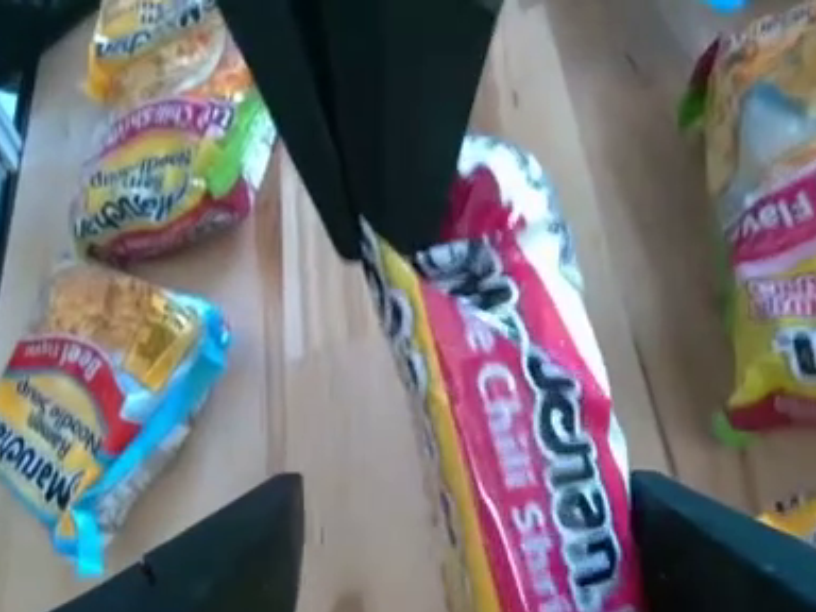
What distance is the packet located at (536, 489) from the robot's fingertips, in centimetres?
2.1 centimetres
